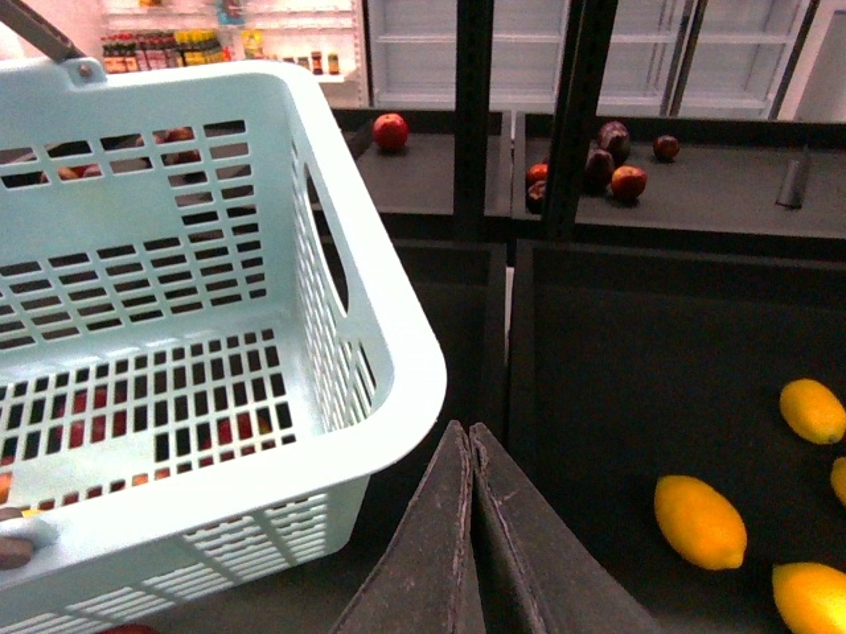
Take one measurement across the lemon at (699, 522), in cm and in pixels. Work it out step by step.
Actual size ≈ 6.2 cm
Edge pixels: (675, 547), (723, 498)
Size in pixels = √((723 - 675)² + (547 - 498)²) = 69 px
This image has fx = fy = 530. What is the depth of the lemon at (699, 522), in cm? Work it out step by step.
Distance = focal length × actual size / size in pixels = 530 × 6.2 / 69 = 47.6 cm
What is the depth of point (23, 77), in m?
0.285
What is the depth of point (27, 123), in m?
0.296
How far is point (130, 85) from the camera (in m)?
0.302
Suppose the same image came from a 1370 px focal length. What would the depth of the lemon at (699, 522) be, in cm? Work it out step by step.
Distance = focal length × actual size / size in pixels = 1370 × 6.2 / 69 = 123.1 cm
